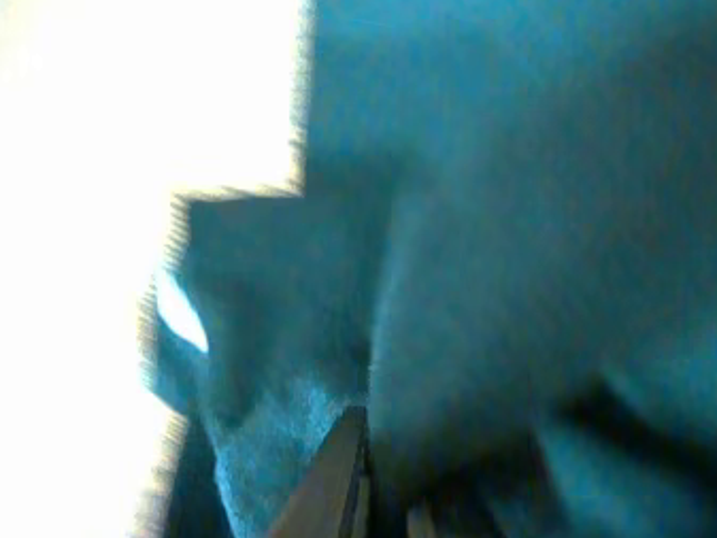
For alignment with the fabric seen at (705, 422), the direction of travel is right.
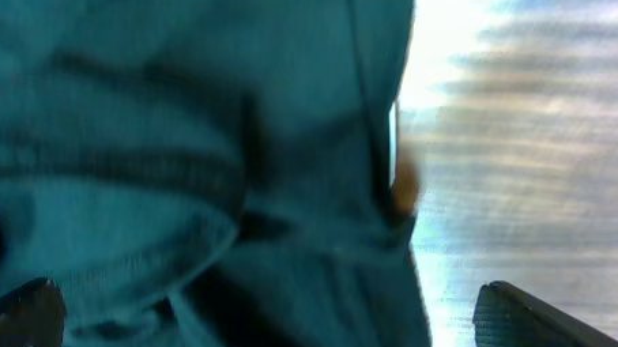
For alignment with the fabric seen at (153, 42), the direction of travel is left.
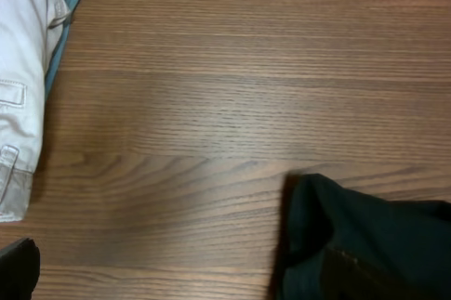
For alignment with the fabric seen at (413, 238), the direction of travel is right.
